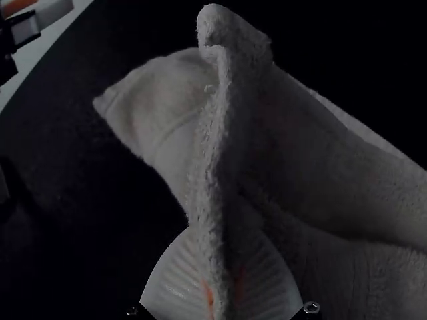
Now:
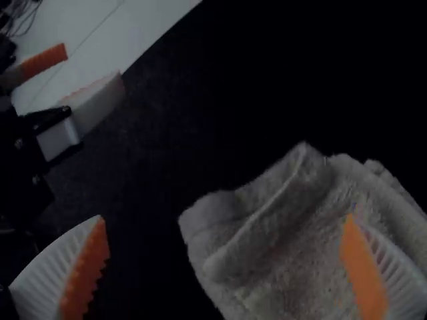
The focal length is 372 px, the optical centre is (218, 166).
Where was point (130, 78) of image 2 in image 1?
[71, 29]
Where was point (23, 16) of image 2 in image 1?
out of view
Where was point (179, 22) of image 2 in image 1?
out of view
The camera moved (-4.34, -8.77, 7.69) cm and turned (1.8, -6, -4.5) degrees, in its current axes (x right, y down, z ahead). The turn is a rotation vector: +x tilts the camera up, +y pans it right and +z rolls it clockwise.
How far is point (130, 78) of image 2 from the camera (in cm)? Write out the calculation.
Match in image 1: (71, 29)
Lens distortion: too large to triangulate
Depth by eye ≈ 36.0 cm
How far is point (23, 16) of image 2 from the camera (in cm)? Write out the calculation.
Match in image 1: out of view, so can't triangulate
Depth by eye ≈ 91.4 cm
